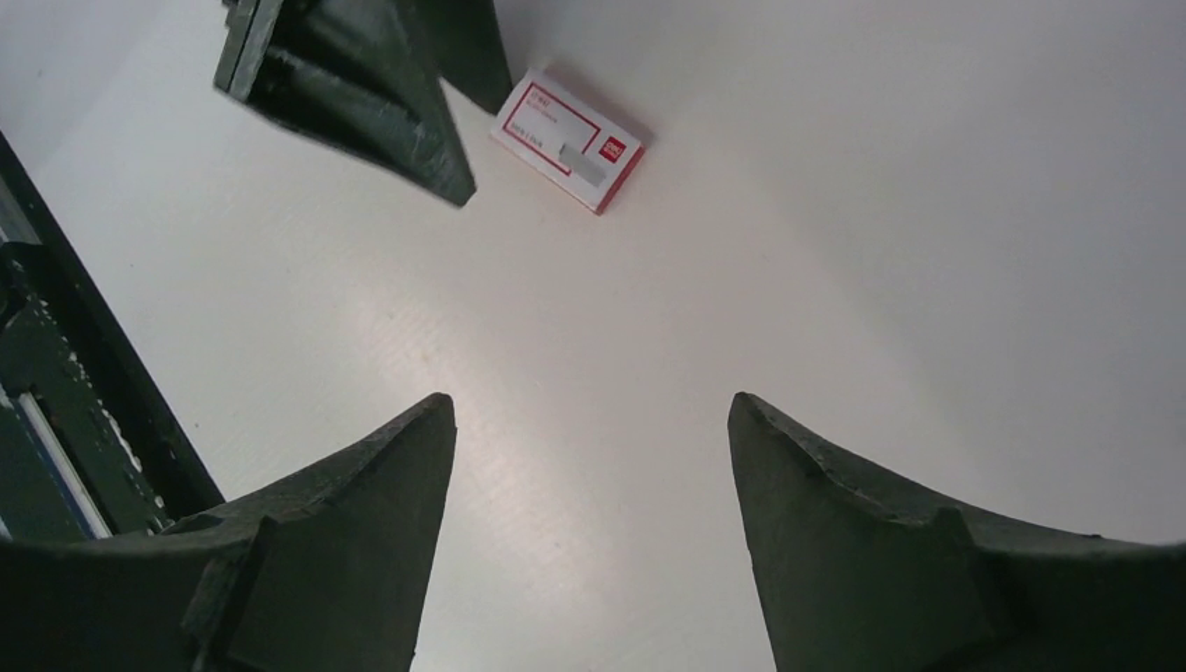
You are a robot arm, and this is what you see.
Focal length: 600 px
1. The box at (x=569, y=140) length?
~7.2 cm.
2. Looking at the box at (x=569, y=140), how wide is it?
~3.9 cm.
3. The box at (x=569, y=140) is how far from the camera?
~29.2 cm.
